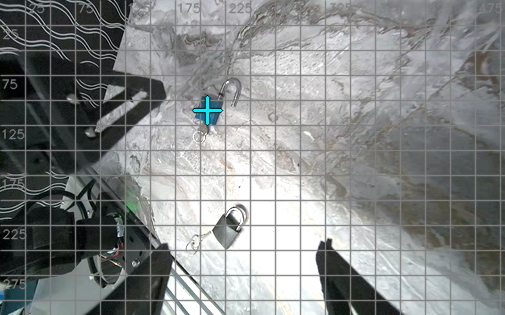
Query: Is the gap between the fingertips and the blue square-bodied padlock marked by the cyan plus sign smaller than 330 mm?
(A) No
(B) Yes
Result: (B)
